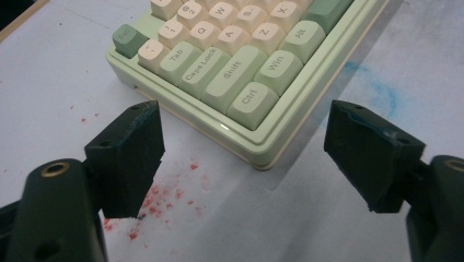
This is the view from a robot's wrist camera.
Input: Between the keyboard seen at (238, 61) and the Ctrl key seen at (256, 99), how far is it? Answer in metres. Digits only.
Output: 0.028
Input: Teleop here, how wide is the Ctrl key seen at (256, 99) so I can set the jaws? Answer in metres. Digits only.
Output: 0.017
